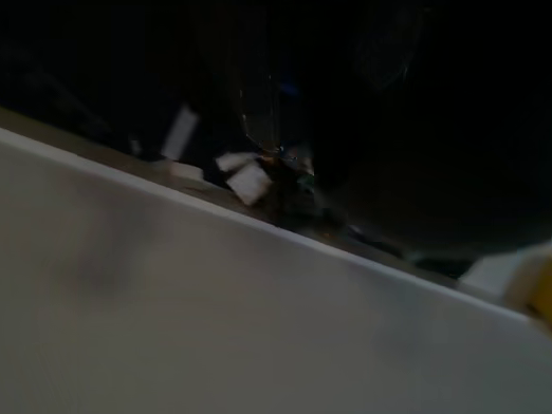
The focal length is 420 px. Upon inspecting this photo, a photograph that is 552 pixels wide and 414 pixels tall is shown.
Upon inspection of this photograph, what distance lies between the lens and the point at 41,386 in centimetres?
26.4

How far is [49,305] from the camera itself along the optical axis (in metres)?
0.327

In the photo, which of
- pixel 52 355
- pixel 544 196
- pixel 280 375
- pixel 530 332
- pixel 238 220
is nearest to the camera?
pixel 544 196

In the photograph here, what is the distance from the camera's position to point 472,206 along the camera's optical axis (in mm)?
91

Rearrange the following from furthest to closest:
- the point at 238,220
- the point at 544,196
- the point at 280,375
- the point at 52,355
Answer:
the point at 238,220 → the point at 280,375 → the point at 52,355 → the point at 544,196

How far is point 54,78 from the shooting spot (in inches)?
23.25

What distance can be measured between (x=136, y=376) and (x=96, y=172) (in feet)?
1.182

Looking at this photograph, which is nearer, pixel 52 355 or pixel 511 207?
pixel 511 207

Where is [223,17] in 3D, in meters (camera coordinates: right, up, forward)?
(-0.011, 0.041, 0.089)

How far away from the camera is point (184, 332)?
1.242 ft

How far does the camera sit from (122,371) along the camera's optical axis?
0.305m

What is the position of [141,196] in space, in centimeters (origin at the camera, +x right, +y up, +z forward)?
(-19.0, 1.4, 59.6)

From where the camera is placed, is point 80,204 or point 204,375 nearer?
point 204,375

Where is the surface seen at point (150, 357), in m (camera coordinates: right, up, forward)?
(-0.098, -0.118, 0.331)

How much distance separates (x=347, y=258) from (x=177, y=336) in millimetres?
485

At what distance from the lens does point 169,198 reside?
0.637 meters

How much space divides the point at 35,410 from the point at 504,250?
0.272 metres

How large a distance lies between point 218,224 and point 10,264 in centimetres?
32.8

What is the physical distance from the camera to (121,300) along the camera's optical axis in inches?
14.69

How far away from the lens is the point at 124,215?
520 millimetres

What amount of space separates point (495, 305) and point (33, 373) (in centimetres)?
100.0

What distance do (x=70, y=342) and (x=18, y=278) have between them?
0.251 ft

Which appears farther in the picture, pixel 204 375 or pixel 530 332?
pixel 530 332
